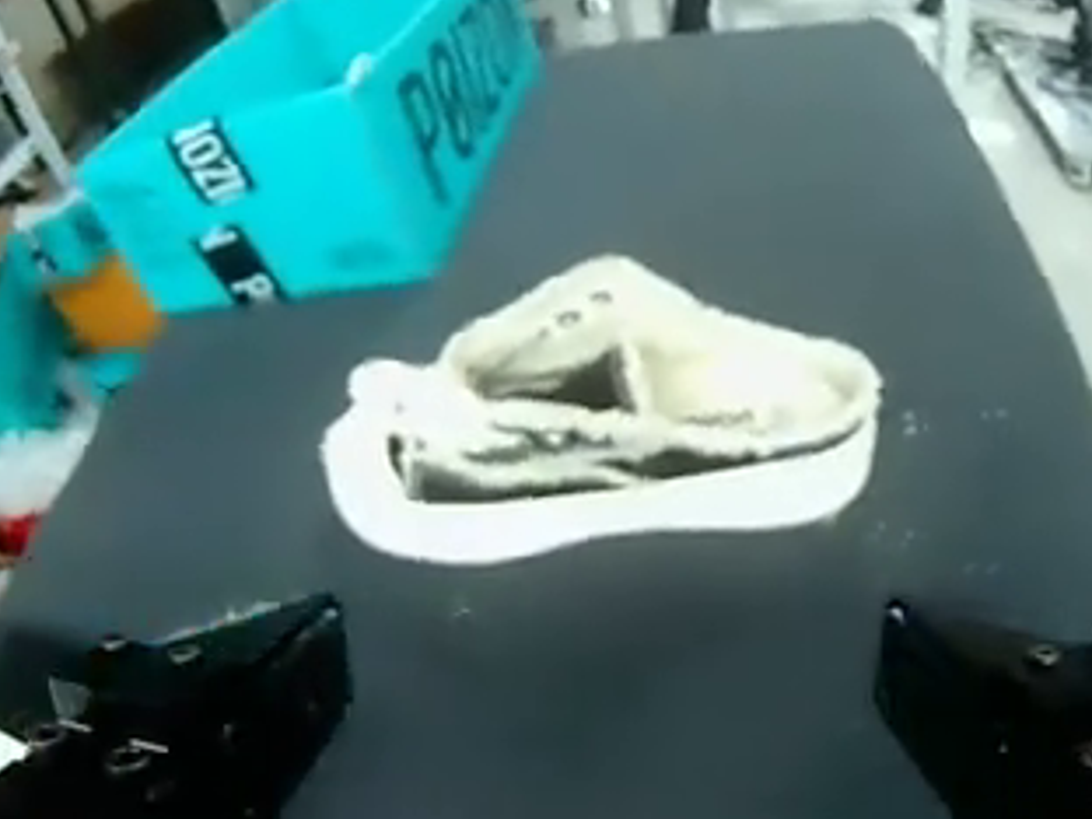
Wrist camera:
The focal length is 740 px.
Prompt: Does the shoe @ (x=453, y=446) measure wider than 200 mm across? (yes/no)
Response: no

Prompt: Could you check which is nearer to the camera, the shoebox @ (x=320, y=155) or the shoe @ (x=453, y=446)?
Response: The shoe is nearer the lens.

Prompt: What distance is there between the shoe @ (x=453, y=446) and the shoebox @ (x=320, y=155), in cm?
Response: Roughly 24.9 cm.

